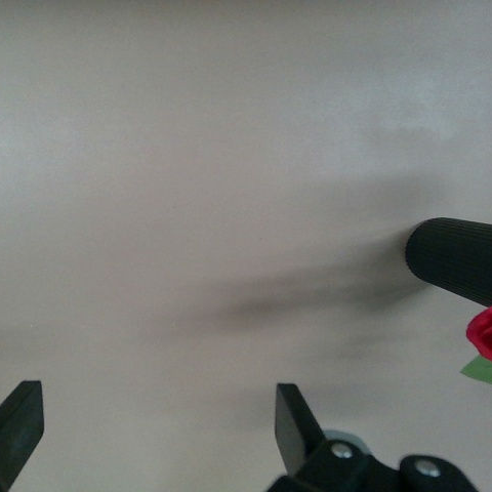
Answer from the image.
The lateral correction needed for the red rose at (490,330) is to the right.
Along the gripper's pointing direction, the red rose at (490,330) lies ahead of the fingertips by 5.4 cm.
The fingertips will meet the black cylinder at (451,253) after a gripper-frame move of 32.8 cm to the right, 1.7 cm up and 30.8 cm forward.
